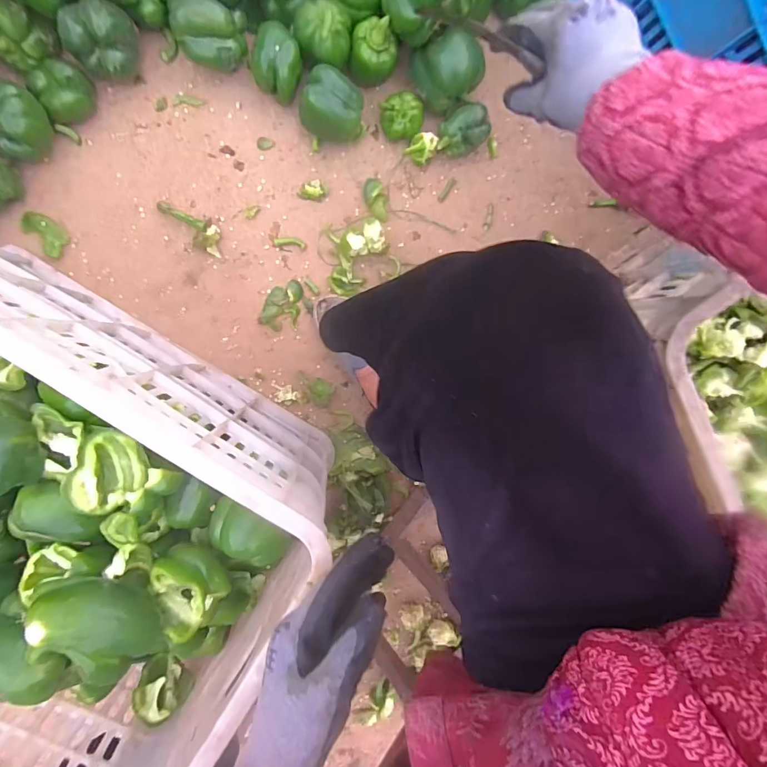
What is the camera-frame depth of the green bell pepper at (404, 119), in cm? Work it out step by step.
Edges: (401, 91), (401, 141)
Physical size across the view ≈ 6.8 cm
Size in the image = 141 - 91 = 50 px
Focal length ≈ 420 px
Depth = focal length · physical size / size in the image = 420 · 6.8 / 50 = 57.1 cm
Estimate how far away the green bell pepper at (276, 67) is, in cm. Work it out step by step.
Edges: (279, 21), (279, 103)
Physical size across the view ≈ 10.3 cm
Size in the image = 103 - 21 = 82 px
Depth = focal length · physical size / size in the image = 420 · 10.3 / 82 = 52.8 cm
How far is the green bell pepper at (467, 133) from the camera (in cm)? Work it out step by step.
Edges: (465, 102), (465, 155)
Physical size across the view ≈ 7.4 cm
Size in the image = 155 - 102 = 53 px
Depth = focal length · physical size / size in the image = 420 · 7.4 / 53 = 58.6 cm
